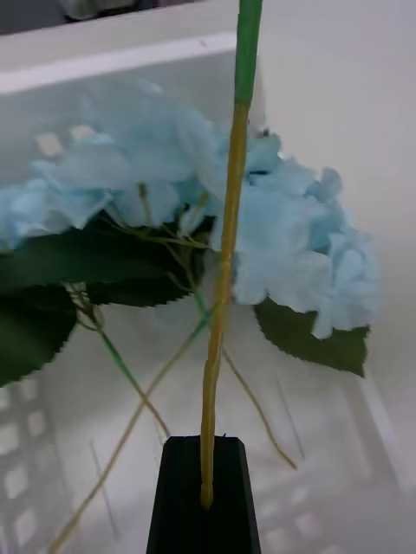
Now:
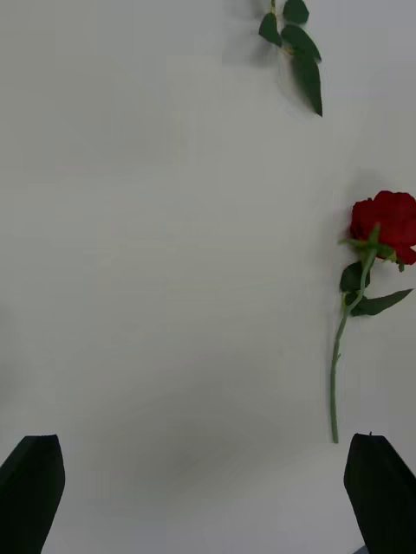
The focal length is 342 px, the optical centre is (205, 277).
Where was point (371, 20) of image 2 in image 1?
out of view
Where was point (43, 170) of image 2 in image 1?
[346, 144]
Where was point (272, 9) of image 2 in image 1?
out of view
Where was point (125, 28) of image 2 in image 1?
[372, 38]
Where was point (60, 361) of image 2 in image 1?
[395, 288]
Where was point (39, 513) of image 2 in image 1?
on the gripper
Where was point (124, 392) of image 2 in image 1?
out of view
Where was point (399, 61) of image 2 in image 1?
out of view
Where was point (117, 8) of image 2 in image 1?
[363, 26]
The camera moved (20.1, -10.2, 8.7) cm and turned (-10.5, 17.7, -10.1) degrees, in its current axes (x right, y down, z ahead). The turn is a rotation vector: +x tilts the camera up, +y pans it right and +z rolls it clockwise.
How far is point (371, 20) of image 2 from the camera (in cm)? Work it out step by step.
In image 1: out of view, so can't triangulate
Depth ~ 43.3 cm
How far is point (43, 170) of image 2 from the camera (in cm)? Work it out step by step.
In image 1: (346, 144)
Lens distortion: small
With the camera's turn undone = (346, 144) rotated by (10.5, -17.7, 10.1) degrees = (266, 100)
Disparity in x = 266 - 43 = 223 px
Pixels from centre = 266 - 205 = 61 px
Depth = (focal length * move right - pixels from centre * move ahead) / disparity = (342 * 20.1 - 61 * 8.7) / 223 = (6874.2 - 530.7) / 223 = 6343.5 / 223 = 28.4 cm
